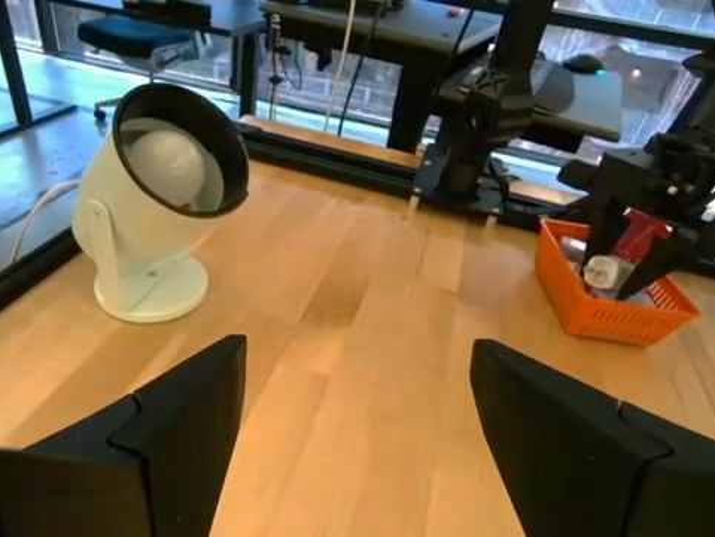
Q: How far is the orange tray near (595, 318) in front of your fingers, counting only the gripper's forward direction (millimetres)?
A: Roughly 326 mm
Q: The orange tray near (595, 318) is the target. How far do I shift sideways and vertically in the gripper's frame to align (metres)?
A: Right 0.262 m / down 0.144 m
